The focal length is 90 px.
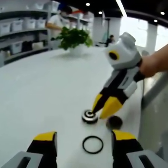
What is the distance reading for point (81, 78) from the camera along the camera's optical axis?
1.456 feet

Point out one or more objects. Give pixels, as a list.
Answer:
- ring (92, 144)

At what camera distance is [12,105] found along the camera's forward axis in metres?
0.249

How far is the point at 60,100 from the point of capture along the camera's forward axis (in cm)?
29.8

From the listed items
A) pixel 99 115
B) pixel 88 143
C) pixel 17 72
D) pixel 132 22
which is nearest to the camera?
pixel 88 143

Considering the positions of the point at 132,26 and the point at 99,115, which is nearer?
the point at 99,115

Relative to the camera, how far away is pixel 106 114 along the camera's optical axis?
16.8 cm

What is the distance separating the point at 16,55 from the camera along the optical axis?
156.5 cm

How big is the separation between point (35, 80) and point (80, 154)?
0.393 m

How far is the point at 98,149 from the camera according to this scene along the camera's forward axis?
0.158 metres

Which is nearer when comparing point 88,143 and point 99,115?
point 88,143

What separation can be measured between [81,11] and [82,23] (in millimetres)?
589

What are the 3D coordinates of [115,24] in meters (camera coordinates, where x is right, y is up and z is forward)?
(1.819, 3.433, 4.251)

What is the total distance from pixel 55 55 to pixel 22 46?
5.219 ft

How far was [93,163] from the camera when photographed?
12.9 centimetres

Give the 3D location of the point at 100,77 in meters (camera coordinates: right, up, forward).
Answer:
(0.082, 0.030, 0.463)

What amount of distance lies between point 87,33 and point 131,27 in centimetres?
486.2

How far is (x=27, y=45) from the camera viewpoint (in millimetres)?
1832
